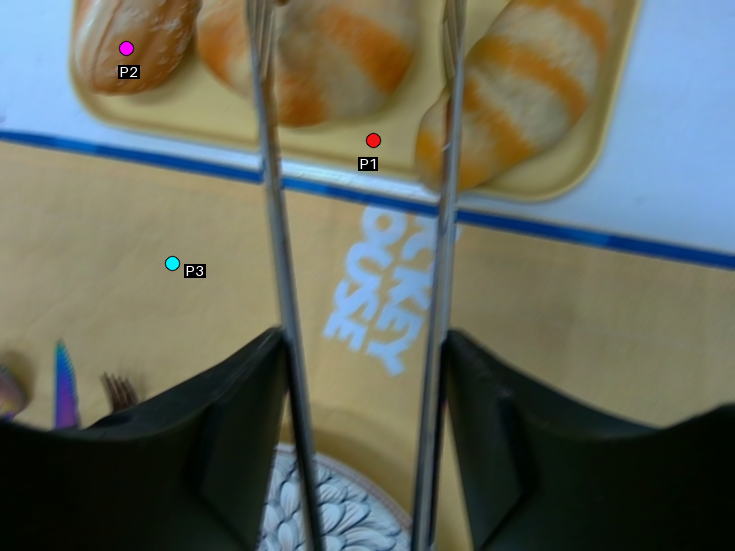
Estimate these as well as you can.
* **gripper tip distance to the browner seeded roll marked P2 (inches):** 7.9
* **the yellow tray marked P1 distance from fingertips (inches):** 5.5
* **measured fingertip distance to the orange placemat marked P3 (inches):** 7.2
